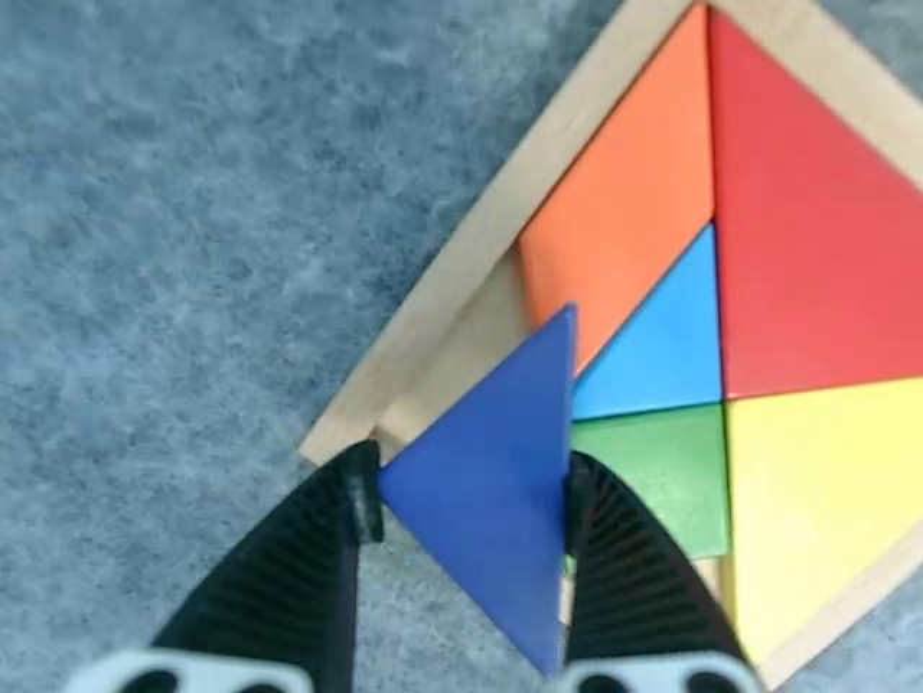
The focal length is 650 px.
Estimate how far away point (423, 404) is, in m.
0.136
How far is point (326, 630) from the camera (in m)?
0.083
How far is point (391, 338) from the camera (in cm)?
12.5
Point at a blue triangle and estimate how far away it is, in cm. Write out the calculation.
Pixel: (476, 490)
Opposite edges: (379, 481), (562, 490)
Size in pixels = √((562 − 379)² + (490 − 481)²) = 183 px
Physical size ≈ 3.1 cm
Distance from the camera = focal length × physical size ÷ size in pixels = 650 × 3.1 ÷ 183 = 11.0 cm
